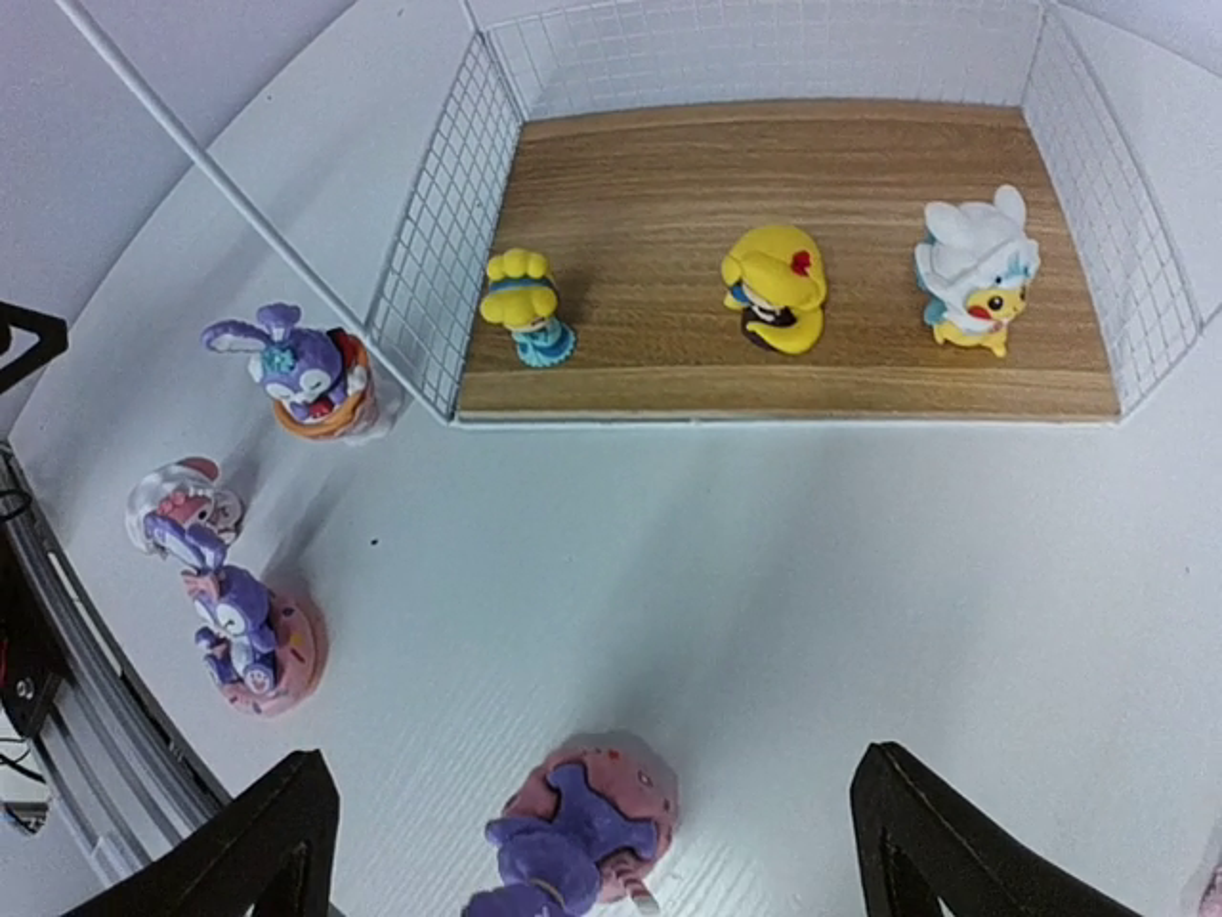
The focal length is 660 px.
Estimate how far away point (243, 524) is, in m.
0.311
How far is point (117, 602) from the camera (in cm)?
31.8
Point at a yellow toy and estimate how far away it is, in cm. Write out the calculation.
Location: (520, 300)
Edge pixels: (492, 322), (556, 298)
Size in pixels = √((556 − 492)² + (322 − 298)²) = 68 px
Physical size ≈ 2.6 cm
Depth = focal length × physical size ÷ size in pixels = 660 × 2.6 ÷ 68 = 25.2 cm
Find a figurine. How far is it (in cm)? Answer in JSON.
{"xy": [978, 258], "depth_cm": 18.9}
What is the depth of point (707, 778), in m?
0.220
